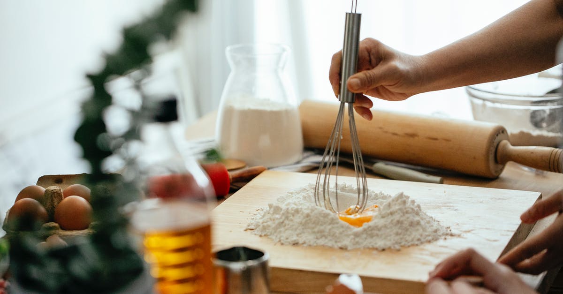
Based on the photo, the length of the pile of white flour located at (341,234) is estimated at 23.6 cm.
Measured along its longest side, the glass jar of flour located at (258,108) is about 19.5 cm.
The breadth of the glass jar of flour located at (258,108) is about 12.7 cm.
The metal measuring cup is approximately 5.1 cm in width.
